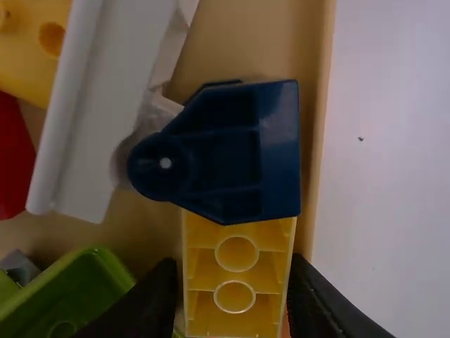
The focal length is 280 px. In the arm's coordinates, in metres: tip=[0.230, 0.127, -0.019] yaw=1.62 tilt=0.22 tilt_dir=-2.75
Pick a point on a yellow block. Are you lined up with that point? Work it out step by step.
Yellow block: at (235, 282)
Going straight down, the gripper lands at: (232, 271)
Gap right in the picture ≈ 0.001 m
Gap up in the picture ≈ 0.003 m
Picture right, in the arm's axes = (cos(yaw), sin(yaw)) = (cos(1.62), sin(1.62)) = (-0.049, 0.999)
Picture up, in the arm's axes = (-sin(yaw), cos(yaw)) = (-0.999, -0.049)
Move = gap right × picture right + gap up × picture up = 0.001 × (-0.049, 0.999) + 0.003 × (-0.999, -0.049) = (-0.003, 0.001) m
Goal = tip + move = (0.230, 0.127) + (-0.003, 0.001) = (0.227, 0.128) m
Distance to move = √((-0.003)² + 0.001²) = 0.003 m
Lined up (within 0.02 m)? 0.003 < 0.02, so yes
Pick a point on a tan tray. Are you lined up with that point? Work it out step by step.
Tan tray: at (324, 76)
Going straight down, the gripper lands at: (232, 271)
Gap right in the picture ≈ 0.029 m
Gap up in the picture ≈ 0.065 m
Picture right, in the arm's axes = (cos(yaw), sin(yaw)) = (cos(1.62), sin(1.62)) = (-0.049, 0.999)
Picture up, in the arm's axes = (-sin(yaw), cos(yaw)) = (-0.999, -0.049)
Move = gap right × picture right + gap up × picture up = 0.029 × (-0.049, 0.999) + 0.065 × (-0.999, -0.049) = (-0.066, 0.026) m
Goal = tip + move = (0.230, 0.127) + (-0.066, 0.026) = (0.164, 0.153) m
Distance to move = √((-0.066)² + 0.026²) = 0.071 m
Lined up (within 0.02 m)? 0.071 ≥ 0.02, so no
